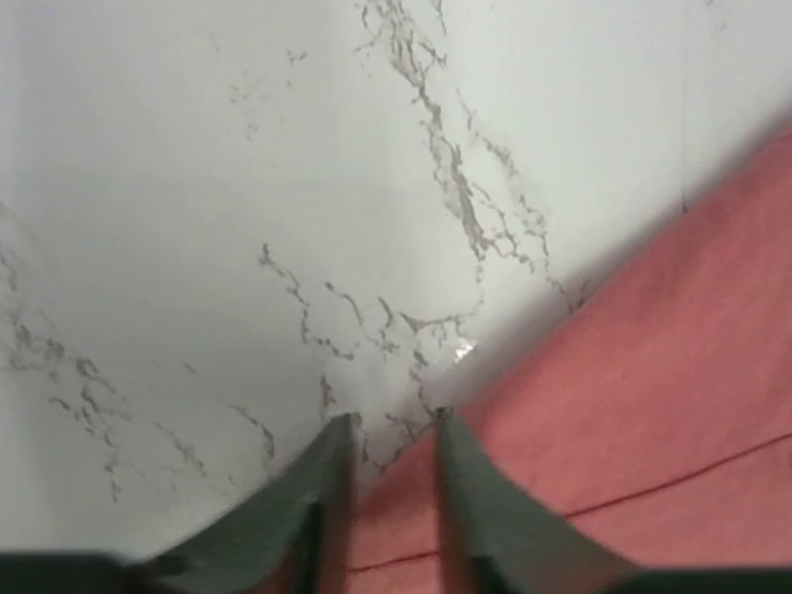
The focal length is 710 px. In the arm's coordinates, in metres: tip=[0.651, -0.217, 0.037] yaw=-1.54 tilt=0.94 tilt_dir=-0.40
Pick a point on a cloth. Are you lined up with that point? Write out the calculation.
Cloth: at (679, 422)
Where the gripper would land if lowered straight down: (361, 418)
Gap right in the image ≈ 0.104 m
Gap up in the image ≈ -0.010 m
Image right, in the arm's axes = (cos(yaw), sin(yaw)) = (cos(-1.54), sin(-1.54)) = (0.031, -1.000)
Image up, in the arm's axes = (-sin(yaw), cos(yaw)) = (1.000, 0.031)
Move = gap right × image right + gap up × image up = 0.104 × (0.031, -1.000) + (-0.010) × (1.000, 0.031) = (-0.007, -0.104) m
New position = tip + move = (0.651, -0.217) + (-0.007, -0.104) = (0.644, -0.321) m
Distance to move = √((-0.007)² + (-0.104)²) = 0.104 m
Lined up (within 0.02 m)? 0.104 ≥ 0.02, so no
